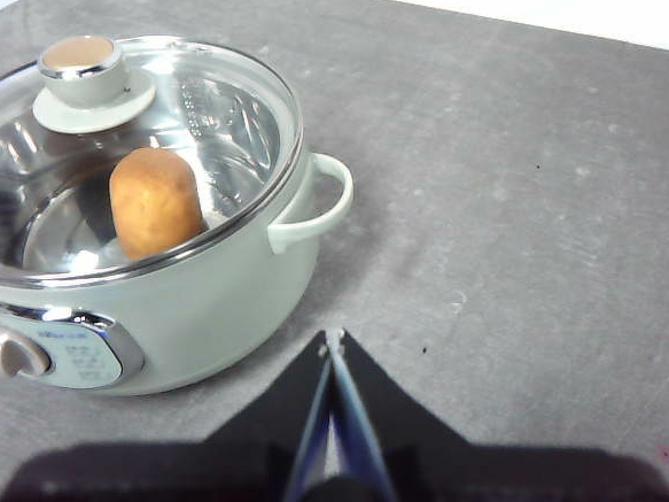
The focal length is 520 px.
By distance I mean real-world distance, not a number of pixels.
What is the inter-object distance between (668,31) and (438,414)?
22.32 inches

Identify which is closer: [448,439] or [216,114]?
[448,439]

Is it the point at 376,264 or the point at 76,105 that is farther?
the point at 376,264

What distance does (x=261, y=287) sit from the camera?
31.8 cm

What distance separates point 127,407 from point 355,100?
395 mm

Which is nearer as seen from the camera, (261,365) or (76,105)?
(76,105)

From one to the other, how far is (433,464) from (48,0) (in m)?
0.95

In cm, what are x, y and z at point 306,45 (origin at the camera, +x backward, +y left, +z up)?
(-67.0, 3.6, 26.7)

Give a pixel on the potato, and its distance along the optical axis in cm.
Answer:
(156, 201), 33.2 cm

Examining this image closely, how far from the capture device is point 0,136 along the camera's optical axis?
14.31 inches

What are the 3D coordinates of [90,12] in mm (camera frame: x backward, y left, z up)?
(-754, 358, 350)

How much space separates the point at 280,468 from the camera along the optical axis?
0.219 feet

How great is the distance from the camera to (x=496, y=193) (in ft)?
1.57

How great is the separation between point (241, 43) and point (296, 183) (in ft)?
1.47

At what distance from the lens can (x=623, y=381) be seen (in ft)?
1.16

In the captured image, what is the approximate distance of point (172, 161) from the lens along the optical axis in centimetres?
35.7

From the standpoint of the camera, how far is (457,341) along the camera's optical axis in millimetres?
378

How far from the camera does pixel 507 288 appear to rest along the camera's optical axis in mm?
406
